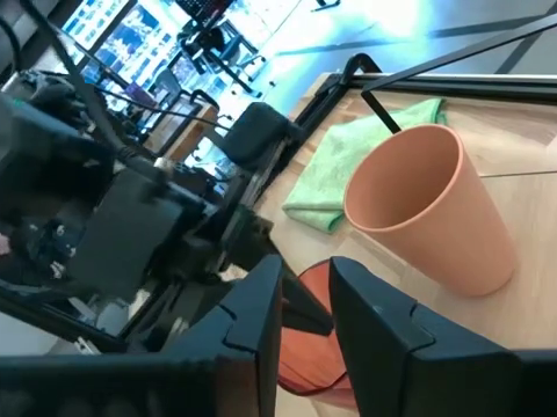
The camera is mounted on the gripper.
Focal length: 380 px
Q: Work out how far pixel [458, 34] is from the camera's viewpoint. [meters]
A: 2.265 meters
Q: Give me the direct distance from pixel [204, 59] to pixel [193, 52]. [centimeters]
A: 14.3 centimeters
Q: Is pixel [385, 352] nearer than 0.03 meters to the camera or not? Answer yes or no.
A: no
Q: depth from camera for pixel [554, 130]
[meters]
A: 0.377 meters
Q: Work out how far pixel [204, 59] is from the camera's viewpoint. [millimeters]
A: 4247 millimeters
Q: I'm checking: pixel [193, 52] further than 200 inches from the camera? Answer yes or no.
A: no
